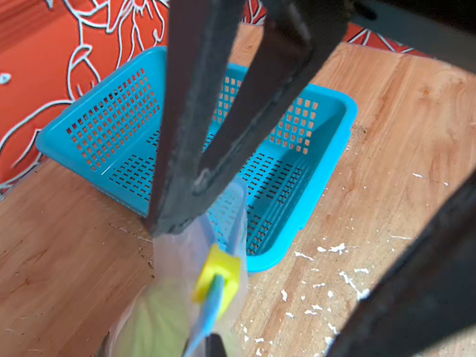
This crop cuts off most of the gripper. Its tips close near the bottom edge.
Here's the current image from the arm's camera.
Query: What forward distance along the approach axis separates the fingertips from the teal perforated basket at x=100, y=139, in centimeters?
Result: Roughly 40.8 centimeters ahead of the tips.
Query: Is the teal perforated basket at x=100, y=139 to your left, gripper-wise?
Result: yes
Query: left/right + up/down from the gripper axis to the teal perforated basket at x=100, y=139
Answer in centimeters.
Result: Move the gripper 15.3 centimeters left and 10.1 centimeters down.
